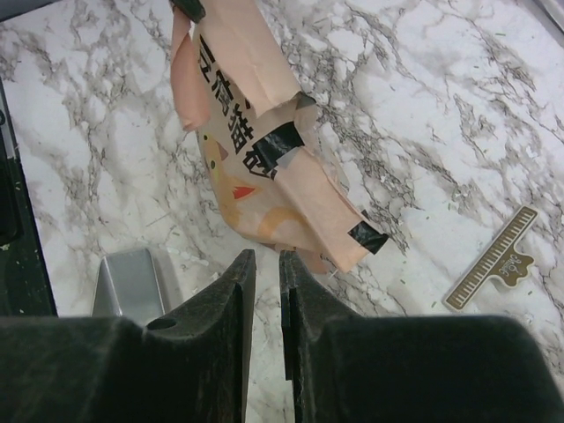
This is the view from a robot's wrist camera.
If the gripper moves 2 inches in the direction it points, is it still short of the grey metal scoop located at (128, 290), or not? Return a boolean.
true

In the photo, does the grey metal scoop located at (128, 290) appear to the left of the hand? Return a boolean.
true

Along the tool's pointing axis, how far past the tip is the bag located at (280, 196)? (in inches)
4 inches

